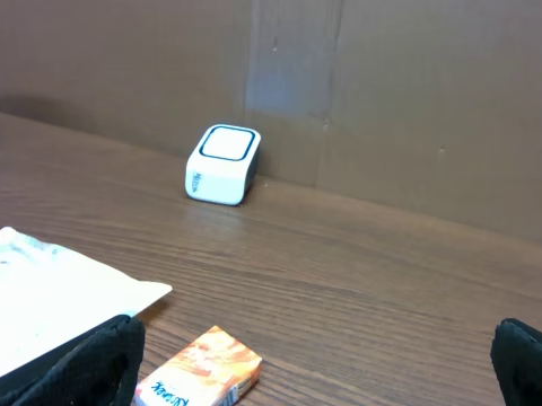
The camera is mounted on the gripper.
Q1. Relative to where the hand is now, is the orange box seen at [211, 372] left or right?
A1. left

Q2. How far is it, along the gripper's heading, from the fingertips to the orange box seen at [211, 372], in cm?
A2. 11.2 cm

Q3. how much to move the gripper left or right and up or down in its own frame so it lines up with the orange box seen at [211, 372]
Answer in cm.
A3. left: 7.7 cm, then down: 14.7 cm

